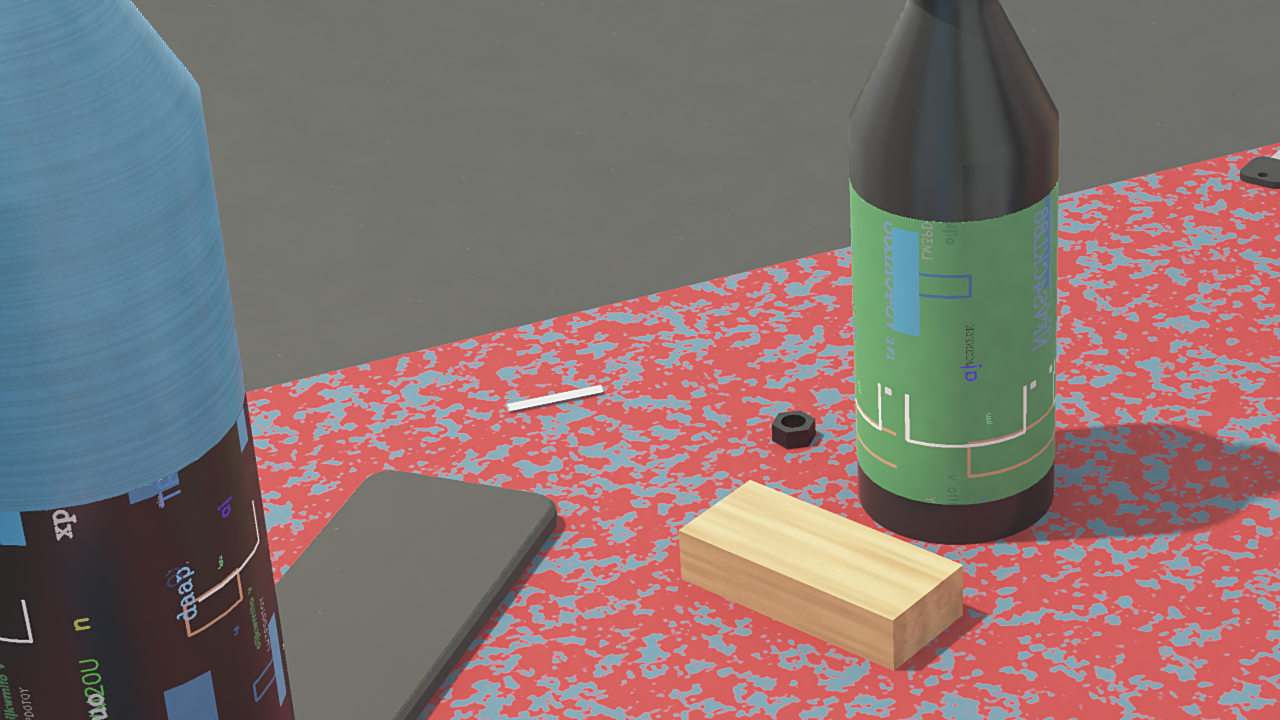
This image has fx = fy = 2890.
Question: how far away is the nut seen at 793,429 from the camera in this shot
In cm, please.
Answer: 95.1 cm

Question: Estimate the camera's range to the block seen at 822,574. In cm, please.
Answer: 85.7 cm

Question: As seen in the photo, which lies farther from the camera: the spot at 261,563 or the spot at 1174,387?
Answer: The spot at 1174,387

Question: Report the depth value at the spot at 309,594. In cm, please.
Answer: 88.2 cm

